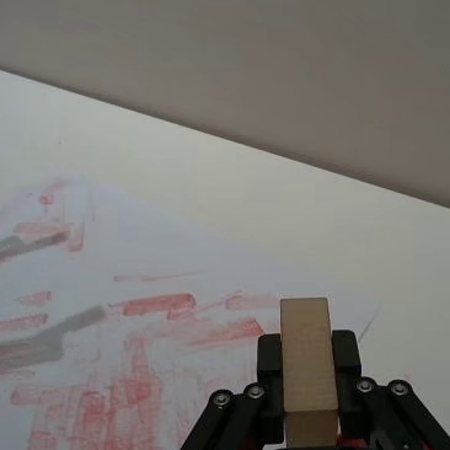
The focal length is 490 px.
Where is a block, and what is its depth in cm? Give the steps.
Position in the image: (306, 371)
Edge pixels: (281, 373), (336, 370)
Size in the image = √((336 − 281)² + (373 − 370)²) = 55 px
Actual size ≈ 1.7 cm
Depth = focal length × actual size ÷ size in the image = 490 × 1.7 ÷ 55 = 15.1 cm
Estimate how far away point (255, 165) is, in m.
0.416
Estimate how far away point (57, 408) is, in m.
0.230
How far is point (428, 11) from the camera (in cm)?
32.9
